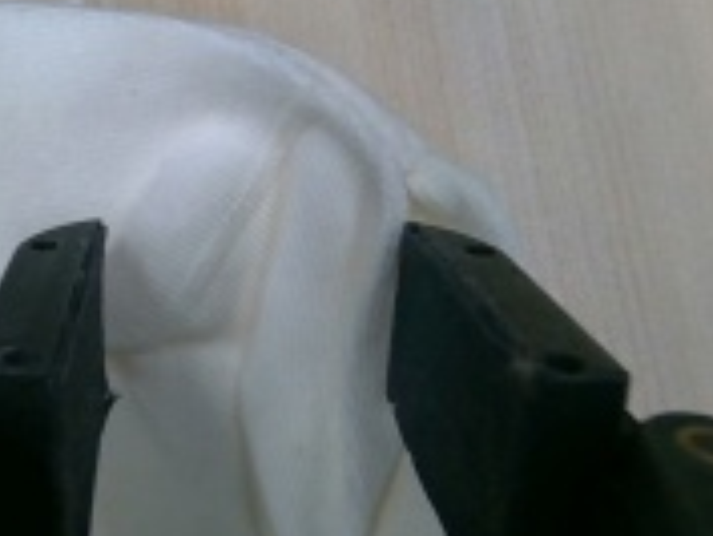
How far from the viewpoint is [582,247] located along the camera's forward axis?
0.146 metres

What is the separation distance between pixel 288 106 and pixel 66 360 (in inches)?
1.84

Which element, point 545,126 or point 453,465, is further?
point 545,126

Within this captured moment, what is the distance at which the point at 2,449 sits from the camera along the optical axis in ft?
0.220

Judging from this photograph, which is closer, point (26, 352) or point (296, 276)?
point (26, 352)

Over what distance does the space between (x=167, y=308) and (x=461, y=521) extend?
1.68 inches

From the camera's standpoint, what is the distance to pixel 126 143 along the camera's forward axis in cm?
10.6

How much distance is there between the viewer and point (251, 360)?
0.109 meters

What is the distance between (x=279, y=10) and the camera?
0.141m

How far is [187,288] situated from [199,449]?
2.1 centimetres

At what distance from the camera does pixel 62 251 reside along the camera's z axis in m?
0.088

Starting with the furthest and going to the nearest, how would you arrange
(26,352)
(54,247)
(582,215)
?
(582,215) > (54,247) > (26,352)

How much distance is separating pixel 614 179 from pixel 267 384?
0.229 ft

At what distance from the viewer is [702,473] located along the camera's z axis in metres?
0.070

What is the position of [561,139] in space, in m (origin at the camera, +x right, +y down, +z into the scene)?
(0.031, -0.021, 0.147)

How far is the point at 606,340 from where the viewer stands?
145 millimetres

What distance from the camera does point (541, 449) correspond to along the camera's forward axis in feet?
0.244

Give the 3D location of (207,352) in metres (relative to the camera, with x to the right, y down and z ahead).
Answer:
(-0.019, 0.011, 0.109)

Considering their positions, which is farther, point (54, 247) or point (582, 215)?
point (582, 215)

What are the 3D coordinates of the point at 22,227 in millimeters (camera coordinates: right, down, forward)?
(-43, -5, 106)

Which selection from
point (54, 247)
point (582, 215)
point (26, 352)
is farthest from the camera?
point (582, 215)

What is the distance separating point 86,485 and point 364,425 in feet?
0.129

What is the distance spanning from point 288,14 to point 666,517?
99 mm
